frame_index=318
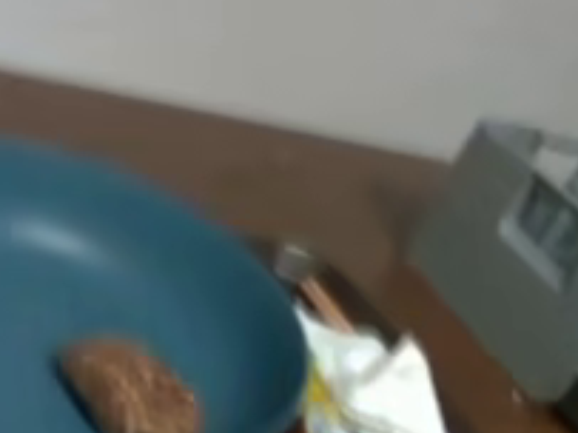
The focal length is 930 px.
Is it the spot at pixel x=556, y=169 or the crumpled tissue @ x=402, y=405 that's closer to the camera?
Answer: the crumpled tissue @ x=402, y=405
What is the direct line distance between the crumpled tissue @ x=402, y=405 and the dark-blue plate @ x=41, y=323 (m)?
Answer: 0.163 m
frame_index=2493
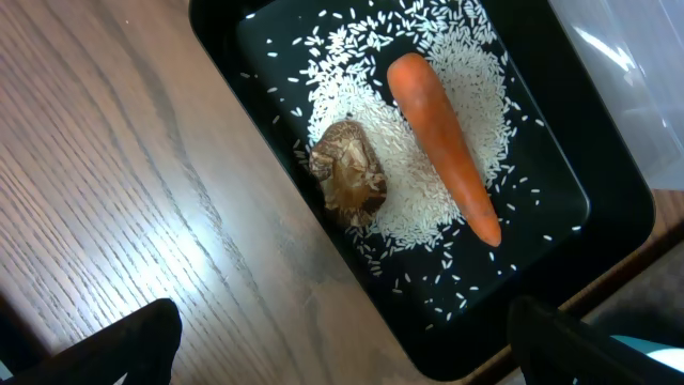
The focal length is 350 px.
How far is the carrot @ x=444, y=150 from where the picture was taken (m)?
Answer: 0.217 m
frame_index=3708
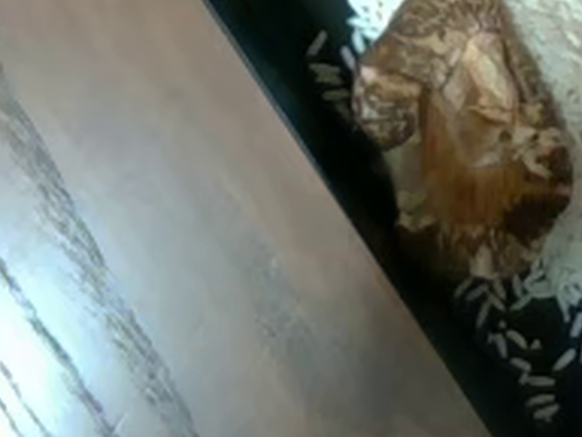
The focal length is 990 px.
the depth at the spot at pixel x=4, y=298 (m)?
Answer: 0.239 m
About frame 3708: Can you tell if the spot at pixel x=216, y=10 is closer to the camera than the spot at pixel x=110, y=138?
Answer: yes
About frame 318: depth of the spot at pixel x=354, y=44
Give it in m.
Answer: 0.737 m
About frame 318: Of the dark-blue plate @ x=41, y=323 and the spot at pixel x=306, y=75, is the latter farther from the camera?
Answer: yes
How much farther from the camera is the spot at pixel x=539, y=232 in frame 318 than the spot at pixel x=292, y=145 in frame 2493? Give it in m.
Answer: 0.328 m
